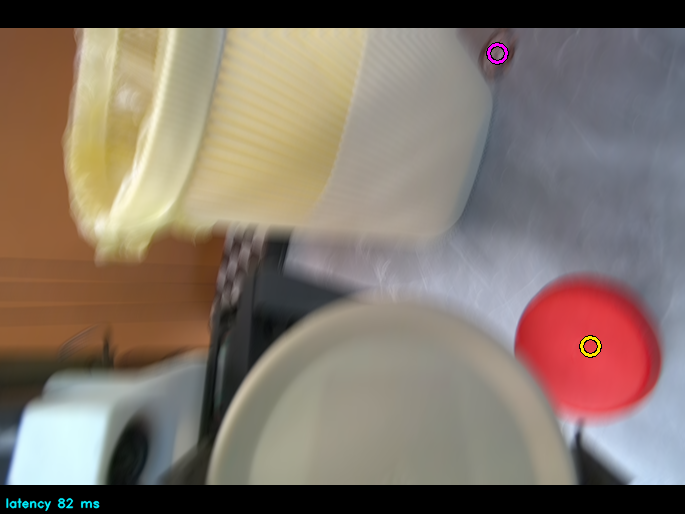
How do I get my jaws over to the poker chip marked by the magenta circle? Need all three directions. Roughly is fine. right: 4 inches, up: 4 inches and forward: 14 inches
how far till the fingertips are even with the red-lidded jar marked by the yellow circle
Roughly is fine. 3 inches
